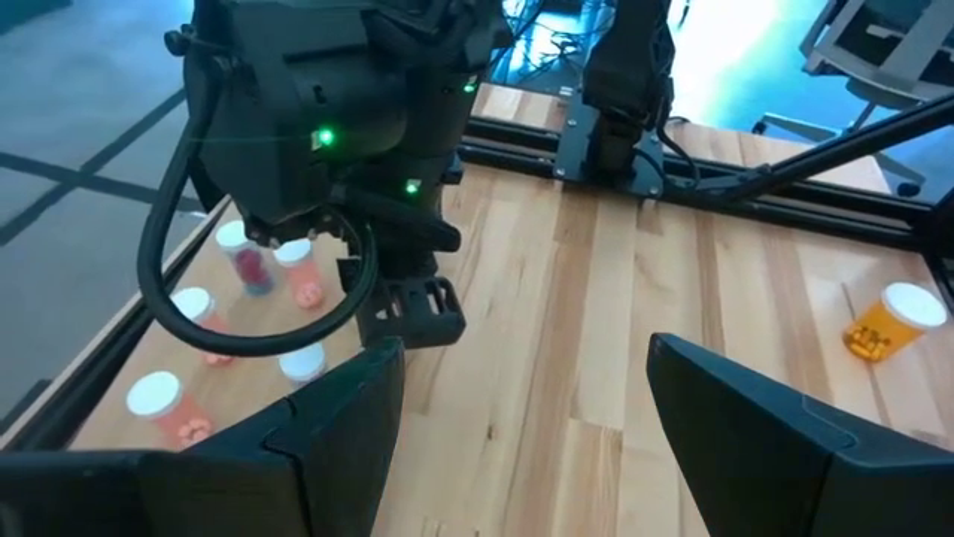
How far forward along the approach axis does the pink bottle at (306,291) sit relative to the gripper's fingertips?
Estimated 25.0 cm.
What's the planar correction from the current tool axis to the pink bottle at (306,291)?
It's 14.7 cm to the left and 8.6 cm down in the gripper's frame.
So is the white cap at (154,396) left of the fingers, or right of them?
Left, as far as I can tell.
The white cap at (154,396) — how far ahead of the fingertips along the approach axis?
Still 13.2 cm.
